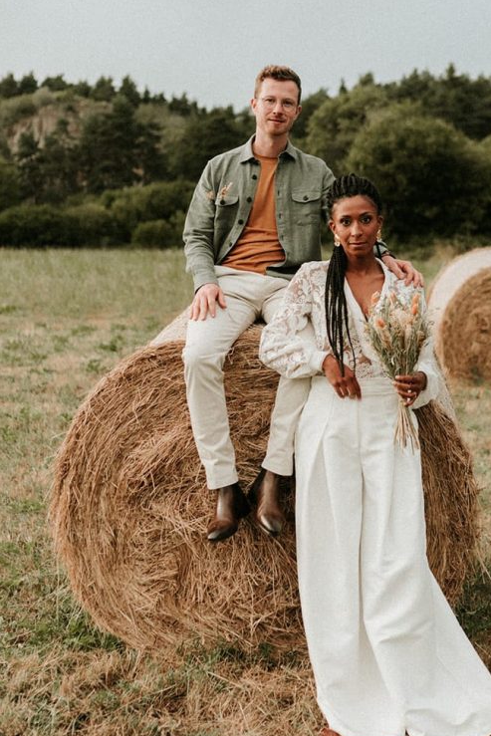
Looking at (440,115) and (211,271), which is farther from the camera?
(440,115)

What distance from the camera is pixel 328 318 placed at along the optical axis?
12.8 feet

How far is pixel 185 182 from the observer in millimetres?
45690

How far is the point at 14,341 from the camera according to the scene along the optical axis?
481 inches

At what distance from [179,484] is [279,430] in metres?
0.64

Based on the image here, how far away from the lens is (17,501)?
5.89 metres

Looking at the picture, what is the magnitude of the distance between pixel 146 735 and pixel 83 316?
12.2 meters

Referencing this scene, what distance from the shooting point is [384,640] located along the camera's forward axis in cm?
357

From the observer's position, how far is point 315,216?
451cm

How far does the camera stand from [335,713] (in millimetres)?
3591

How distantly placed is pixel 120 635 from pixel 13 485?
6.92ft

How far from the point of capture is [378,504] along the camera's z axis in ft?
12.2

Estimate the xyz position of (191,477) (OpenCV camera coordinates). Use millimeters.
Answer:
(-234, 477, 4422)

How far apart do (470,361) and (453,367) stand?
7.3 inches

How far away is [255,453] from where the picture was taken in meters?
4.44

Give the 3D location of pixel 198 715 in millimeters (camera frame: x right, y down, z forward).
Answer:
(-167, 1257, 3737)

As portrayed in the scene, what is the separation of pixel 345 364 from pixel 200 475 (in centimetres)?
93

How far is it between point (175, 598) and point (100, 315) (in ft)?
37.8

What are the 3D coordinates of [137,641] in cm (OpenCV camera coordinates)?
(-45, 115, 431)

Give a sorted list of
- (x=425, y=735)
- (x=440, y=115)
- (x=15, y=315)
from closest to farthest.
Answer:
(x=425, y=735), (x=15, y=315), (x=440, y=115)

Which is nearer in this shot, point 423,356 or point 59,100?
point 423,356

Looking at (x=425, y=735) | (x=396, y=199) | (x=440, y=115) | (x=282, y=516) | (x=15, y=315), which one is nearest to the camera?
(x=425, y=735)

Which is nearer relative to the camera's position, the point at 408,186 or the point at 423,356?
the point at 423,356
